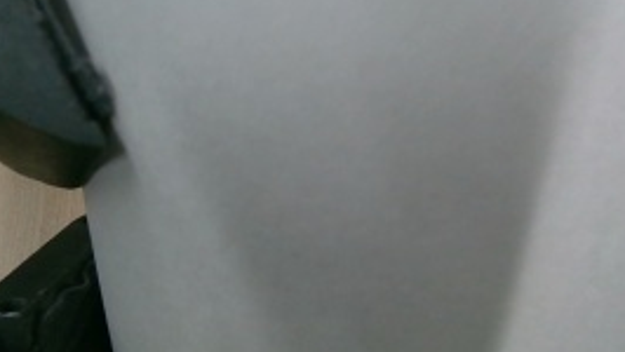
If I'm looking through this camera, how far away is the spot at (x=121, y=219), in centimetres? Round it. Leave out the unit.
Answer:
6
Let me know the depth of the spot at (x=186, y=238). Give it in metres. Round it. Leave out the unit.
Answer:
0.05
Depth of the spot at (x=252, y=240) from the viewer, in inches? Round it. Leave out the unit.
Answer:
2
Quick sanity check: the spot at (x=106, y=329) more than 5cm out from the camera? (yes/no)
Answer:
Yes
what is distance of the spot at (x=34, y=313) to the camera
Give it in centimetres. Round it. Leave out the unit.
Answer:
6
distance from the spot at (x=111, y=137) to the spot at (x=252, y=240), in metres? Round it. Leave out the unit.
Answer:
0.02
